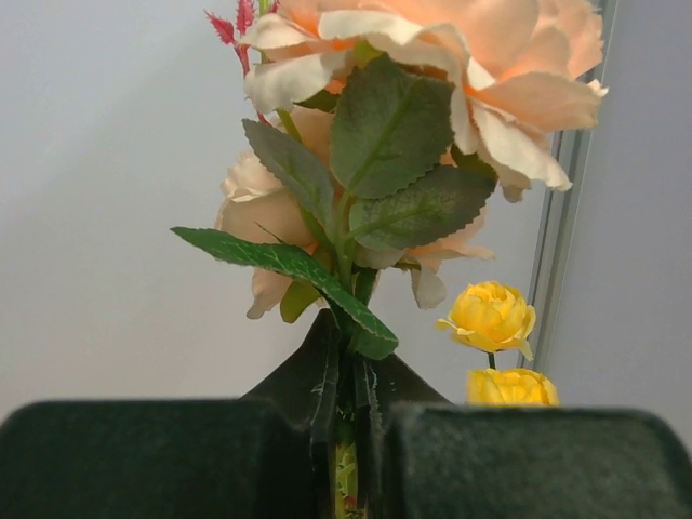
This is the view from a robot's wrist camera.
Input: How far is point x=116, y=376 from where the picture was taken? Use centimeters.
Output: The depth is 61.6 centimeters.
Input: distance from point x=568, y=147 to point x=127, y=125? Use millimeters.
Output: Approximately 505 millimeters.
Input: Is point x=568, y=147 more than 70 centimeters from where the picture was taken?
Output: No.
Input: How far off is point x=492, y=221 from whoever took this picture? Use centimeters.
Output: Roughly 60.6 centimeters.
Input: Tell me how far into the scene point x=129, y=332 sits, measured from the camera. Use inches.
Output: 23.4 inches from the camera.
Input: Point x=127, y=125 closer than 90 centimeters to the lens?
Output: Yes.
